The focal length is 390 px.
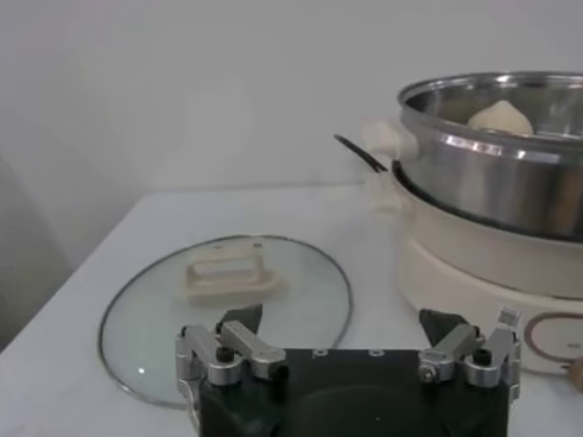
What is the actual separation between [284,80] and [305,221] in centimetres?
23.2

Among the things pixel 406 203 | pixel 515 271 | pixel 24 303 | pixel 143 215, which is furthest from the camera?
pixel 24 303

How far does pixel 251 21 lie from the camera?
1.960 ft

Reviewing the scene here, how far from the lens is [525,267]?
0.29m

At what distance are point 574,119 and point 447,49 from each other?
0.781ft

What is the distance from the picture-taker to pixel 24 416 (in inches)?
14.21

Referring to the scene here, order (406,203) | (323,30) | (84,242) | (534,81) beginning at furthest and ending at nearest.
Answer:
(84,242) → (323,30) → (534,81) → (406,203)

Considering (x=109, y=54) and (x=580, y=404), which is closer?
(x=580, y=404)

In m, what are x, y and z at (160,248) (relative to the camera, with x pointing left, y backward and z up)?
(0.188, -0.583, -0.044)

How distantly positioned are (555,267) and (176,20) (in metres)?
0.60

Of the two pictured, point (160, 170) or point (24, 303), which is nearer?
point (160, 170)

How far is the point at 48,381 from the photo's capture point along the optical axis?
0.39 meters

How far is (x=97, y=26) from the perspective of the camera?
2.029 feet

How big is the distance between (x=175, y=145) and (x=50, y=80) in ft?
0.71

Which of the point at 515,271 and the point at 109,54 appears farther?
the point at 109,54

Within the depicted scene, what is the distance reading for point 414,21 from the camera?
1.903 feet

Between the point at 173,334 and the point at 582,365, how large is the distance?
38.2 cm

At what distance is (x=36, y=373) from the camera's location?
40.3cm

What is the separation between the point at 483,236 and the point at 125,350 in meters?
0.36

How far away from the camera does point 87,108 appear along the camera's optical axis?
0.68 meters

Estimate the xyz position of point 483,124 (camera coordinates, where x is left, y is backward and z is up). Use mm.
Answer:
(-211, -413, 103)

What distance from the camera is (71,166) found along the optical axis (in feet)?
2.41

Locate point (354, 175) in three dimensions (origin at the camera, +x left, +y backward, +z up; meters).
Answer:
(-0.115, -0.706, 0.079)
